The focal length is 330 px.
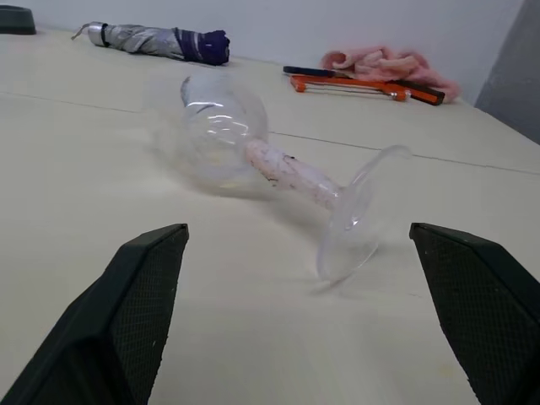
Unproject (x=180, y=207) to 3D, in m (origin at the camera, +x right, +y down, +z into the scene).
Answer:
(-0.051, 0.003, 0.200)

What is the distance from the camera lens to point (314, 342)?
0.131 m

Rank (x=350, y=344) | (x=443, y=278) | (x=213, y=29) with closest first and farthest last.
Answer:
(x=443, y=278)
(x=350, y=344)
(x=213, y=29)

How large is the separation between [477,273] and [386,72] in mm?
603

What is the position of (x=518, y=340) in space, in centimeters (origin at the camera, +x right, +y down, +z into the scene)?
(4.7, 2.5, 6.1)

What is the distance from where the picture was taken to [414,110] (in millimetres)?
503

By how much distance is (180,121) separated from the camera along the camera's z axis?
8.59 inches

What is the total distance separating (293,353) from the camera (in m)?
0.125

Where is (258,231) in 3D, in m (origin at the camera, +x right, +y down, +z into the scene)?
(-0.004, 0.016, 0.190)

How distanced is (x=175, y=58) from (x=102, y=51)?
0.117 m

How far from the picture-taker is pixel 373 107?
481mm

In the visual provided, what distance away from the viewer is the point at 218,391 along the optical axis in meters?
0.098

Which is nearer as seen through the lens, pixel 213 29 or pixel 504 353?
pixel 504 353

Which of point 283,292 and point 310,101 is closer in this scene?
point 283,292

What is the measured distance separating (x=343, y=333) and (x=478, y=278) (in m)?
0.076

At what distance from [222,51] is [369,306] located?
1.685ft

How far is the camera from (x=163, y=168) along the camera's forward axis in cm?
23.7

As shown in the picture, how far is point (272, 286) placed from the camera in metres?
0.155

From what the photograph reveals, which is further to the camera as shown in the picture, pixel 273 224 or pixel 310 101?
pixel 310 101

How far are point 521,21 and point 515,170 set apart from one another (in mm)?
436

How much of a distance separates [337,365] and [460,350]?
0.054 metres

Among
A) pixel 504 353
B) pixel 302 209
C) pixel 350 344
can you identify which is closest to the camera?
pixel 504 353

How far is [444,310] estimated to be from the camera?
8.5 centimetres
